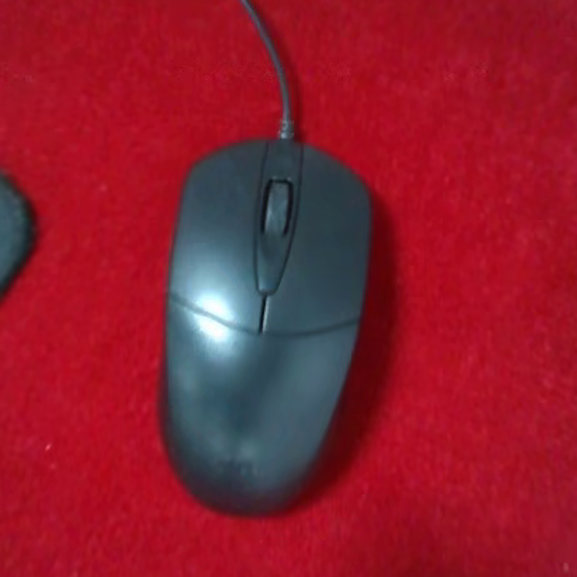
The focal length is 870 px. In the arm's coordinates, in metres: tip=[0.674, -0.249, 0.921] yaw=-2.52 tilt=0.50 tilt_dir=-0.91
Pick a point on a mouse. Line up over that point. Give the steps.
Mouse: pixel (267, 274)
Going straight down, the gripper lands at: (265, 443)
Gap right in the picture ≈ 0.000 m
Gap up in the picture ≈ 0.047 m
Picture right, in the arm's axes = (cos(yaw), sin(yaw)) = (cos(-2.52), sin(-2.52)) = (-0.813, -0.582)
Picture up, in the arm's axes = (-sin(yaw), cos(yaw)) = (0.582, -0.813)
Move = gap right * picture right + gap up * picture up = 0.000 * (-0.813, -0.582) + 0.047 * (0.582, -0.813) = (0.027, -0.038) m
Target = tip + move = (0.674, -0.249) + (0.027, -0.038) = (0.701, -0.287) m
Length of the move = sqrt(0.027^2 + (-0.038)^2) = 0.047 m
Lined up before the move (within 0.02 m)? 0.047 >= 0.02, so no
